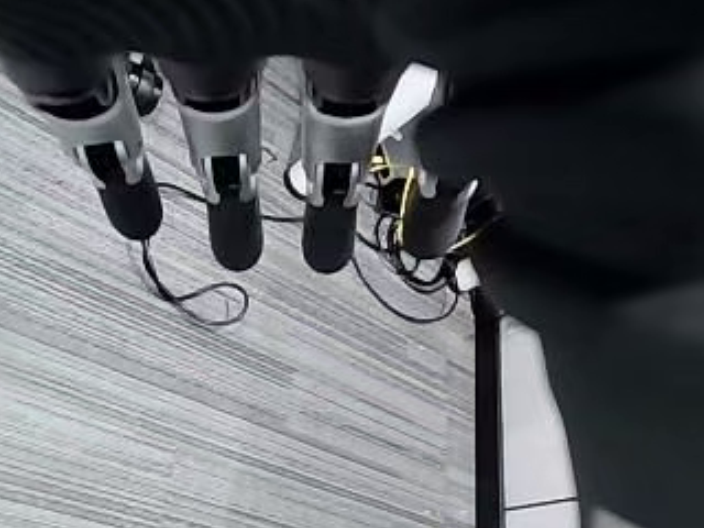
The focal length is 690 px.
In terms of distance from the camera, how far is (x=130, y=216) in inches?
6.42

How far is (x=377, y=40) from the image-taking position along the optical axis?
0.081 m

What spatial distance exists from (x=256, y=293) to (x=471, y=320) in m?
0.429

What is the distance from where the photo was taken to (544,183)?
0.069 m

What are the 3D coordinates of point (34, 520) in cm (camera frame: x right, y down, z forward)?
(-27.5, 22.0, 54.6)

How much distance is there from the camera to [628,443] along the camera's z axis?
0.076 meters

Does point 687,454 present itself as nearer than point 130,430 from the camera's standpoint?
Yes

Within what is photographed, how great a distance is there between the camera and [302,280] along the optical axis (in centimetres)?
89.7

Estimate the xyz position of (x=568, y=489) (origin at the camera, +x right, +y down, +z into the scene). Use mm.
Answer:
(286, 301, 901)

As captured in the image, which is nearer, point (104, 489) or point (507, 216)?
point (507, 216)

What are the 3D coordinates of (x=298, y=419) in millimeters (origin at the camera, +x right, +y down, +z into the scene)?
(-66, 189, 805)

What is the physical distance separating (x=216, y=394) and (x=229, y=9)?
0.691 meters

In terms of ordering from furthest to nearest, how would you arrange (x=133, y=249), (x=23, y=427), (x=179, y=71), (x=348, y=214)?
(x=133, y=249)
(x=23, y=427)
(x=348, y=214)
(x=179, y=71)

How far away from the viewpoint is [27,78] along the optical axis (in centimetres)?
9.9

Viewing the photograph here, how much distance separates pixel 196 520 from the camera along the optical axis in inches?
25.88

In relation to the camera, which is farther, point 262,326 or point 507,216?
point 262,326

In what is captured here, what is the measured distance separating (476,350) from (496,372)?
55 mm

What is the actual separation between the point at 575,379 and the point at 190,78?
6.8 cm

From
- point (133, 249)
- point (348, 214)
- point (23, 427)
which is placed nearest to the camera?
point (348, 214)

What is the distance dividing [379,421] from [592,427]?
2.753 feet

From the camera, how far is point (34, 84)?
10.0 cm

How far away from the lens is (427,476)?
0.920m

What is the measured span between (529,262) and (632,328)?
13 mm
